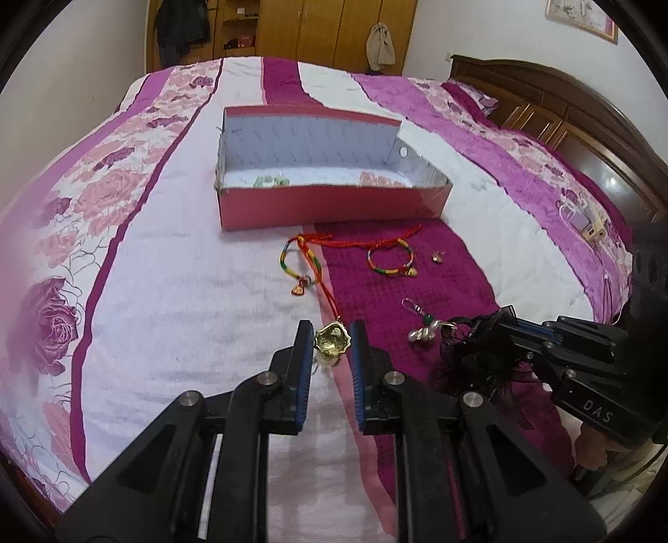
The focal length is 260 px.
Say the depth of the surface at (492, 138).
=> approx. 86 cm
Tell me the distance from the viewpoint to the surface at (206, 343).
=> approx. 15 cm
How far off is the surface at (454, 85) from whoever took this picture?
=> approx. 128 cm
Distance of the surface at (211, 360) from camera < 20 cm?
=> yes
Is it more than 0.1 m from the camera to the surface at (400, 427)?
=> no
